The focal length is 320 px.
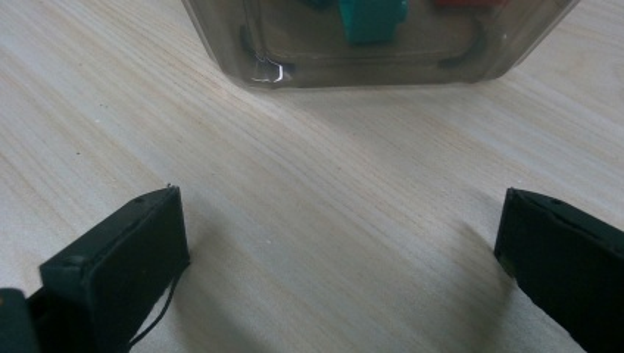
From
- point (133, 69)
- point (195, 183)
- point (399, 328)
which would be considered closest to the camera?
point (399, 328)

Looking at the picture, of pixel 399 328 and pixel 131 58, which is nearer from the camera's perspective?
pixel 399 328

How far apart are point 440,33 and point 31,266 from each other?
174 millimetres

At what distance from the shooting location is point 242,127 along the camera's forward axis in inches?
4.70

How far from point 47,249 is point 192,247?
0.149ft

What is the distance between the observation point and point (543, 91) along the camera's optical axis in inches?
4.96

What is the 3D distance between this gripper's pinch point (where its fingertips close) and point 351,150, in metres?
0.02

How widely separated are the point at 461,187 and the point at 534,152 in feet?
0.11

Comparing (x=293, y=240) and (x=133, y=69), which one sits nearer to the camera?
(x=293, y=240)

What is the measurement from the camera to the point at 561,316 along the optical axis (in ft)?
0.21

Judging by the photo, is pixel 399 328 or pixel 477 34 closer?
pixel 399 328

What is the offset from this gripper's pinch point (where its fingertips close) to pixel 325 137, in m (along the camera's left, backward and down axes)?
(0.004, -0.005, -0.021)

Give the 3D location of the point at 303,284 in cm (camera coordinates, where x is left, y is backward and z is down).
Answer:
(0.2, -9.5, 3.2)

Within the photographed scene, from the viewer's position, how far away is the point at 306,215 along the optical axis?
104 mm

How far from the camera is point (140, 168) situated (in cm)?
11.2

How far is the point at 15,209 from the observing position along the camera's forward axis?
4.16 inches

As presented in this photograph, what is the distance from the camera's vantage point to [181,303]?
93 millimetres

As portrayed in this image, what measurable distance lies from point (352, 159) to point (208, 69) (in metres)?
0.07

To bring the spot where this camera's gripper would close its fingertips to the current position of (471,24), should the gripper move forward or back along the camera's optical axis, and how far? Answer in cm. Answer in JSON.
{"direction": "forward", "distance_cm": 2.8}

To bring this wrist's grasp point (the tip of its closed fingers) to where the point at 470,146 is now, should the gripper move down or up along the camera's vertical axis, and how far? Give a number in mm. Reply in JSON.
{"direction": "up", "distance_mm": 17}

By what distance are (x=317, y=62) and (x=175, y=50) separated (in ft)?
0.20

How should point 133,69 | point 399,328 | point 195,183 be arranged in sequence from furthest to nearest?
point 133,69 → point 195,183 → point 399,328

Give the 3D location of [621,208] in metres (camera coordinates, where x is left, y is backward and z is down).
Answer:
(-0.102, -0.104, 0.011)

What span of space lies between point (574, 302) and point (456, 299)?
0.03m

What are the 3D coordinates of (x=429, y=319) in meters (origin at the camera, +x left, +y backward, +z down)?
(-0.033, -0.090, 0.041)

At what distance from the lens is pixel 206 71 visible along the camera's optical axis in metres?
0.13

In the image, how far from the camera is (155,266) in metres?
0.07
